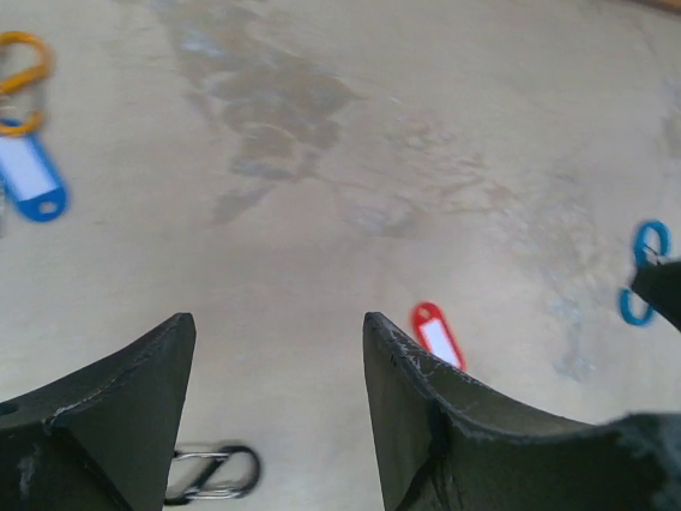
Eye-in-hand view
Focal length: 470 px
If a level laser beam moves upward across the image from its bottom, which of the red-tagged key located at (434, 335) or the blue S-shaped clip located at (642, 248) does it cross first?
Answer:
the red-tagged key
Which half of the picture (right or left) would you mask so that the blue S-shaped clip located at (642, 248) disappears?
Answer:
right
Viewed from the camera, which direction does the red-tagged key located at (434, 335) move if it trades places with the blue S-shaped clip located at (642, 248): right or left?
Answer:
right
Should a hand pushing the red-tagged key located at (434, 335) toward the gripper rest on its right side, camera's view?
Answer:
yes
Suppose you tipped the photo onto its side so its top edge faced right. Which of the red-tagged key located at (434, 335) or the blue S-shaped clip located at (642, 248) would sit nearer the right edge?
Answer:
the blue S-shaped clip
